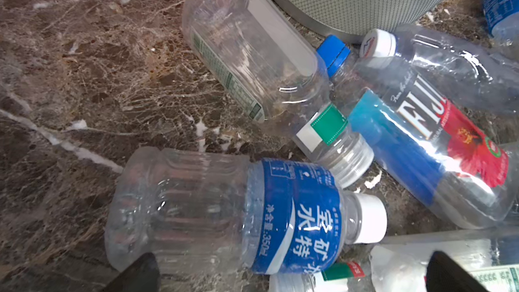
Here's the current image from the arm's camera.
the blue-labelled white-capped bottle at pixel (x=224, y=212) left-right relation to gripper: left
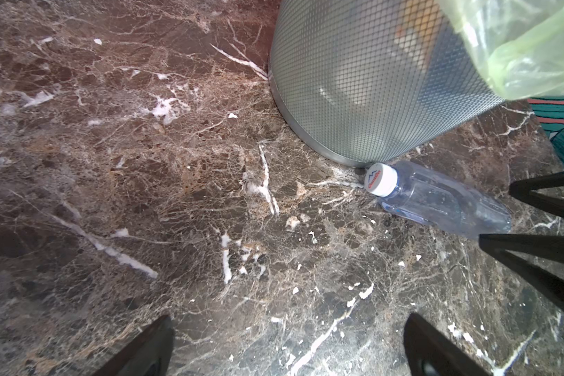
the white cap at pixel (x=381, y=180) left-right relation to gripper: right
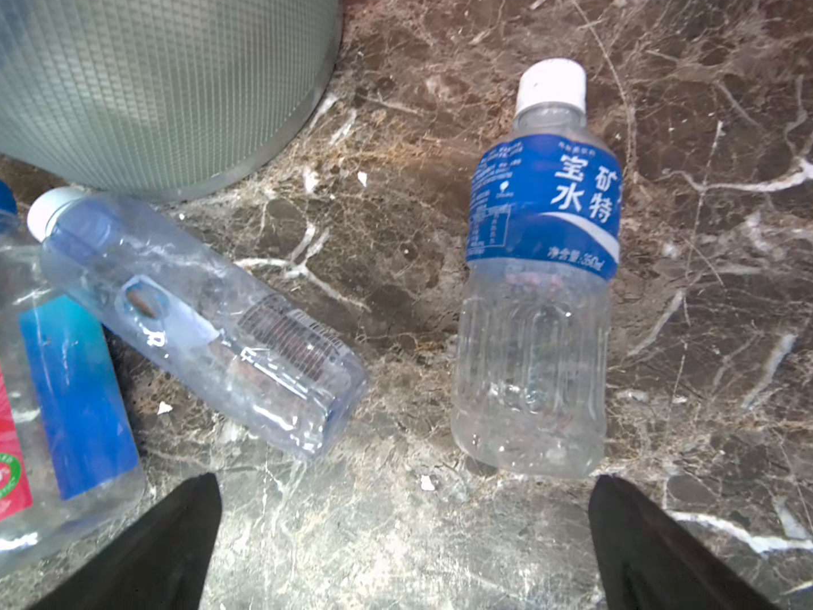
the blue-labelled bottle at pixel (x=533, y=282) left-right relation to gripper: right
